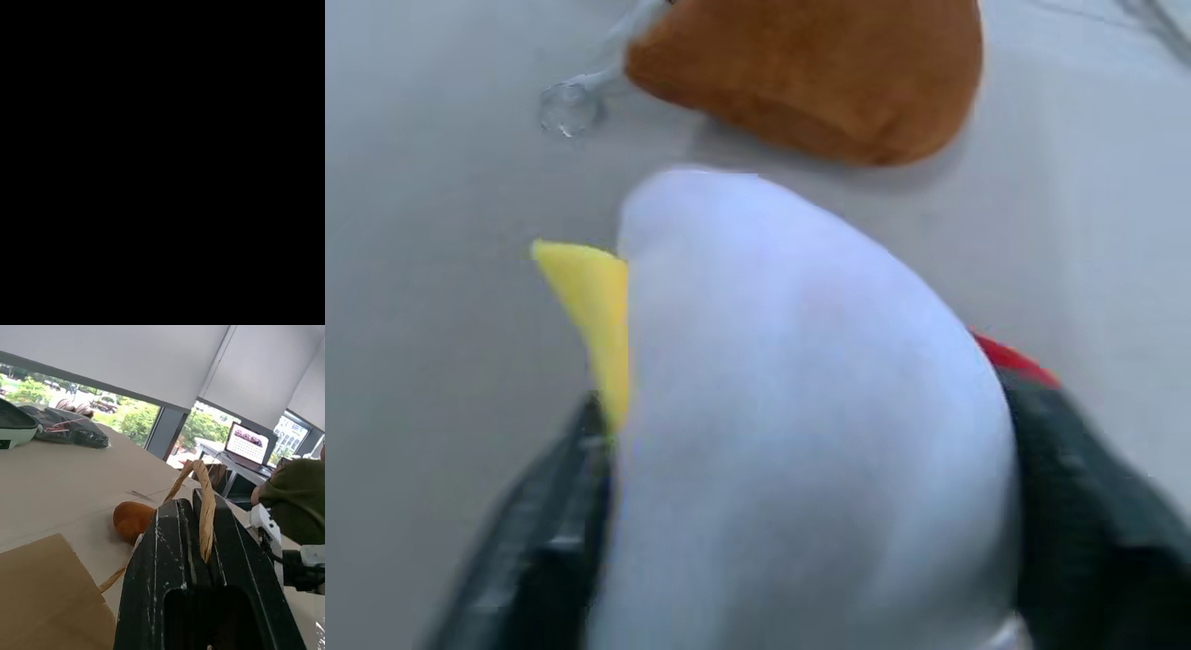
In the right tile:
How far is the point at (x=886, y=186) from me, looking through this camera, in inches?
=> 5.7 inches
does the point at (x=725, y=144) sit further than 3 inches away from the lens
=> yes
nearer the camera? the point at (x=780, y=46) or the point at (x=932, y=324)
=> the point at (x=932, y=324)
